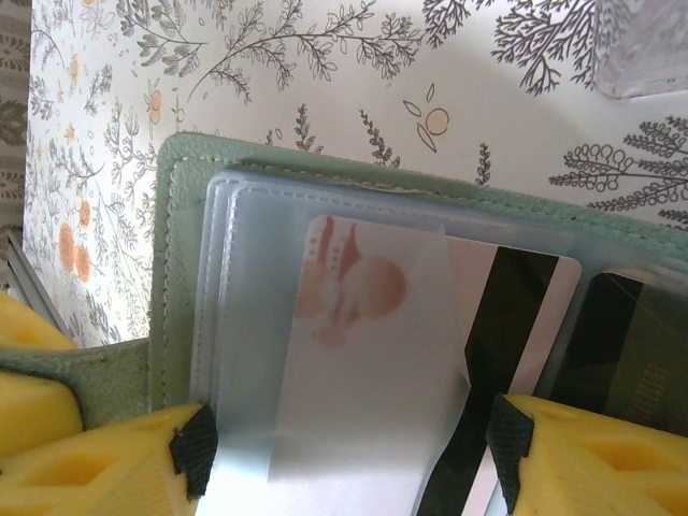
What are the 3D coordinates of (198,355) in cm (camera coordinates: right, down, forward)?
(-3.0, 1.9, 8.3)

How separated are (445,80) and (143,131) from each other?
190 millimetres

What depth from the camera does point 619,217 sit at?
0.079 metres

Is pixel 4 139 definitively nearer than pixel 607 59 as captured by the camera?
No

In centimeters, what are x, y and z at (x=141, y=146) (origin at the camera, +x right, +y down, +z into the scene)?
(-11.9, -6.4, 24.0)

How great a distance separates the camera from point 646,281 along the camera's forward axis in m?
0.079

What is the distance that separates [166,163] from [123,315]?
23.7cm

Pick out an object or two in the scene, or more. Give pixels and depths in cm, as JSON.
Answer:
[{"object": "flat sage-green card holder", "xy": [169, 269], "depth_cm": 7.8}]

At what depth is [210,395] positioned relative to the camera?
8.7 cm

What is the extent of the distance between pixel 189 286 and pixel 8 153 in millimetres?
524

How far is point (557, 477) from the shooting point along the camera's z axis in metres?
0.066

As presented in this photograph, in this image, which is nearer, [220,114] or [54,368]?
[54,368]

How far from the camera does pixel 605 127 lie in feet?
0.294

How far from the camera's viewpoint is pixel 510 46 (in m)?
0.102

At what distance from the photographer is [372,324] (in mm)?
83

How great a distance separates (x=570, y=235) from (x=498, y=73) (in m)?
0.049

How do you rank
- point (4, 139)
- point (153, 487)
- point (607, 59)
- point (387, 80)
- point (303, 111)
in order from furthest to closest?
point (4, 139) → point (303, 111) → point (387, 80) → point (607, 59) → point (153, 487)

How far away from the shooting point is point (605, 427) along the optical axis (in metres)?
0.073
